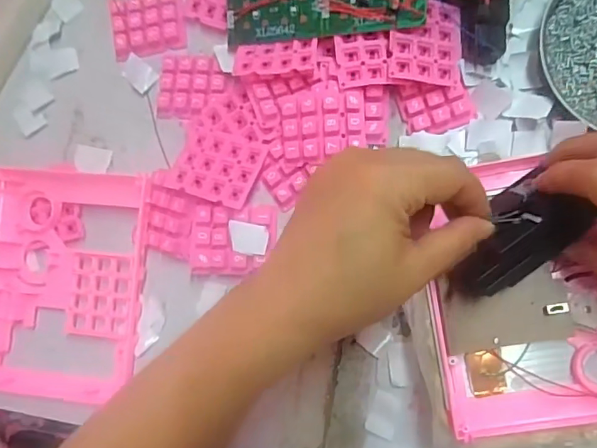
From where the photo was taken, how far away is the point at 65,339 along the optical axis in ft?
1.26

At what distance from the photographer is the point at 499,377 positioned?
26.8 centimetres

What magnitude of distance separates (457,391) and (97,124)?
1.113ft

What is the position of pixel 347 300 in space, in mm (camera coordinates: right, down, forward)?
(22, 34, 208)

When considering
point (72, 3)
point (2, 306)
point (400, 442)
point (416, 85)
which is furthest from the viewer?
point (72, 3)

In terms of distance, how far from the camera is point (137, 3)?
1.369 ft

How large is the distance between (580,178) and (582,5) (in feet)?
0.60

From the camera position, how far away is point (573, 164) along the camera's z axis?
22.0 centimetres

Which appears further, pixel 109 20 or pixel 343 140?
pixel 109 20

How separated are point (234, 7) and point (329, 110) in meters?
0.11

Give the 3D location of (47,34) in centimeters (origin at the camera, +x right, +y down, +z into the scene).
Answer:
(-19.9, -15.1, 44.6)

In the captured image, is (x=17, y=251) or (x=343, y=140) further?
(x=17, y=251)

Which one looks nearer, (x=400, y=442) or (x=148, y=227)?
(x=400, y=442)

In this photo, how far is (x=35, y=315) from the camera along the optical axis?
0.40 m

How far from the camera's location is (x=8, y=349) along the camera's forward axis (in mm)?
395

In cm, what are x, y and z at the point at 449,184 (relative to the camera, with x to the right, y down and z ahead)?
(7.1, -1.8, 21.9)

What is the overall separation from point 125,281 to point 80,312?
0.138 ft

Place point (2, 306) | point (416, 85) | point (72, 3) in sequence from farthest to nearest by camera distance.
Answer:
point (72, 3) → point (2, 306) → point (416, 85)

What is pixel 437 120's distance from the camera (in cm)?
33.7

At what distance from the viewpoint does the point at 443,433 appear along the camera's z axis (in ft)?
0.88

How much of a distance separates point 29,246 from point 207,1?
23.1 centimetres

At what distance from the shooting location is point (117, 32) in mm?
419

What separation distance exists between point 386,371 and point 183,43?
0.959 ft
